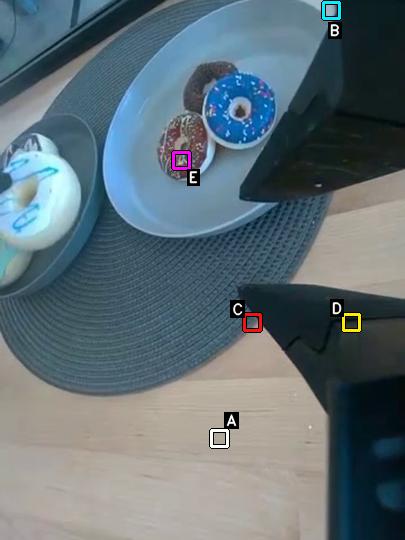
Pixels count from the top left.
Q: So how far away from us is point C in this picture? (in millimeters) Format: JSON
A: {"result_mm": 223}
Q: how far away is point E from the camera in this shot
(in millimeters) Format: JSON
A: {"result_mm": 266}
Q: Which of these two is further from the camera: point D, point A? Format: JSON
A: {"result": "point A"}
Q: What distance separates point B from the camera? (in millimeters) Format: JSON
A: {"result_mm": 269}
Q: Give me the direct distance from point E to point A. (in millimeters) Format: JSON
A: {"result_mm": 188}
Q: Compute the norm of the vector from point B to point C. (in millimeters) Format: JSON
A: {"result_mm": 236}
